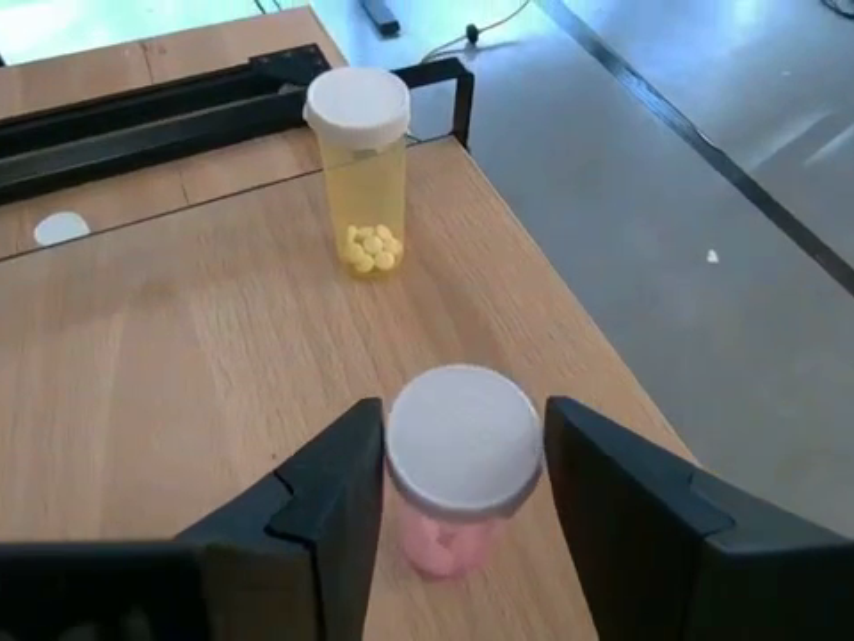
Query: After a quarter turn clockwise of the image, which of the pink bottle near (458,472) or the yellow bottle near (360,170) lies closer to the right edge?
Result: the yellow bottle
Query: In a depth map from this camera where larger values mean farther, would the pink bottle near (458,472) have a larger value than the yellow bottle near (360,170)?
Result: no
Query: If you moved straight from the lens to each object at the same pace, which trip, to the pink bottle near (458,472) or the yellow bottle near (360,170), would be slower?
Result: the yellow bottle
